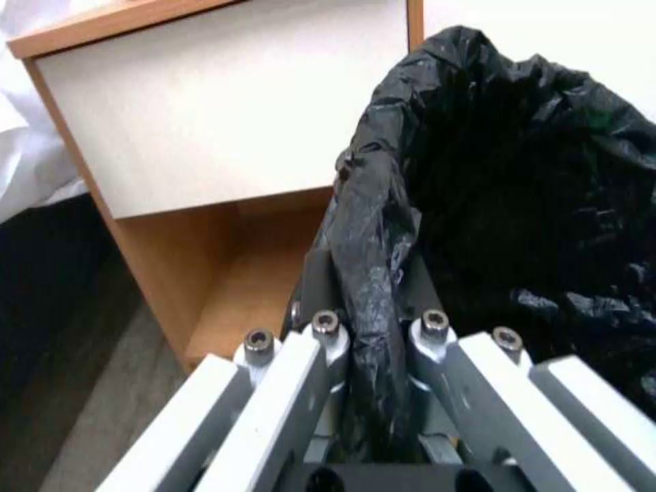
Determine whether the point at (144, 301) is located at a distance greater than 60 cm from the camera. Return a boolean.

true

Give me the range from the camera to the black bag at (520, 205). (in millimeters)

Somewhere near 200 mm.

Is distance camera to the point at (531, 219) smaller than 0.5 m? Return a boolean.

true

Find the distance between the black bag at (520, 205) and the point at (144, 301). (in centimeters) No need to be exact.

Around 77 cm.

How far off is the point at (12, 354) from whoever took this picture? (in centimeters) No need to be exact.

The depth is 39 cm.

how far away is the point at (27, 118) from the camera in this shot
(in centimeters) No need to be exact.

Roughly 36 cm from the viewpoint.

